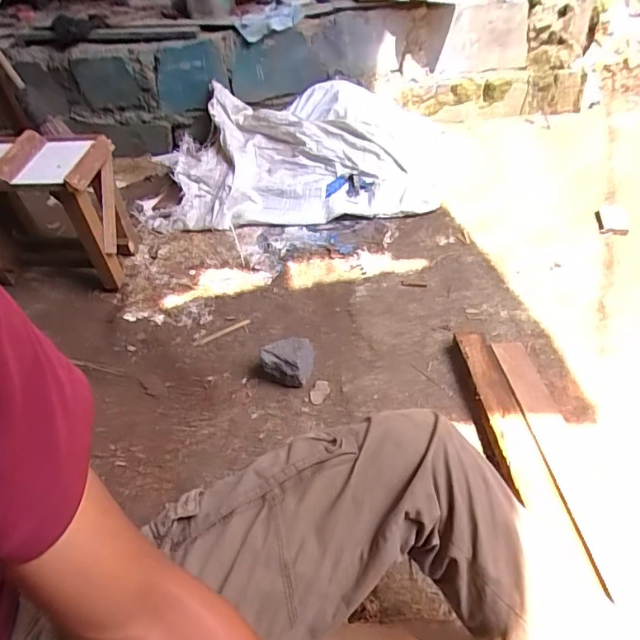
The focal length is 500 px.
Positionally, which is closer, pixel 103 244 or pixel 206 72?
pixel 103 244

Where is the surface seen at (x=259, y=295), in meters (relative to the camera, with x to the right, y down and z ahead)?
(-0.144, -0.058, 1.196)

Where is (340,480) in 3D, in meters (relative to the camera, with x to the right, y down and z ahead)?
(0.019, 0.150, 0.470)

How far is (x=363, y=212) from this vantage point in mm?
1375

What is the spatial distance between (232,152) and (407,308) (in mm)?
771

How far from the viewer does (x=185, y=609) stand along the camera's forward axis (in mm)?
332

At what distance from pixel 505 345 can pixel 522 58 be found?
113.7 centimetres

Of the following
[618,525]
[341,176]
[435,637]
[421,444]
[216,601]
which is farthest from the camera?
[341,176]

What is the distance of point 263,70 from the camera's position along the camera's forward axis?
1583mm

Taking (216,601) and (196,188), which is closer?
(216,601)

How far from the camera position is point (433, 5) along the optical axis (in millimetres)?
1545

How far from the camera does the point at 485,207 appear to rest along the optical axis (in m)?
1.30

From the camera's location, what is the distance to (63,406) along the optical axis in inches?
11.19

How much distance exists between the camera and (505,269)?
1.20 m

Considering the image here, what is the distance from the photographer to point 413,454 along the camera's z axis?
0.48 metres

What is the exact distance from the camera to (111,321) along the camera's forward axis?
1.18m

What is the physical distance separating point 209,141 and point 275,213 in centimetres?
35.1

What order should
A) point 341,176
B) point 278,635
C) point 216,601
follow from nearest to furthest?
point 216,601 < point 278,635 < point 341,176

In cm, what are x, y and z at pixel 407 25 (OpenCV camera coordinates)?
(26.3, -88.1, 150.0)

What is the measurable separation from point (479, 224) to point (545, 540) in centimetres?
78.7

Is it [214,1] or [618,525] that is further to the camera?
[214,1]

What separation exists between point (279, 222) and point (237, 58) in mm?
574

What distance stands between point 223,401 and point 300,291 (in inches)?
12.96
